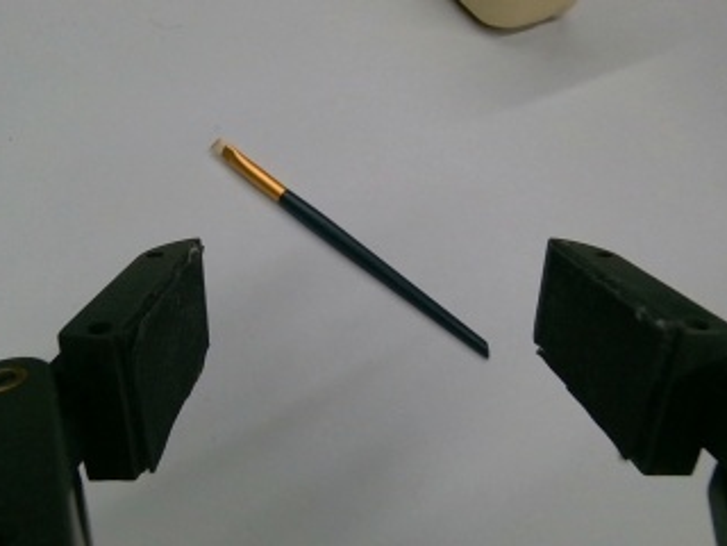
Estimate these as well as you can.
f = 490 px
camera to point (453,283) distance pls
21.4 cm
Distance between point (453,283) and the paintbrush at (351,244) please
4.7 cm
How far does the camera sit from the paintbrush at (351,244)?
20.8 cm
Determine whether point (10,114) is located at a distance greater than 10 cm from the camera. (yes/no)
yes
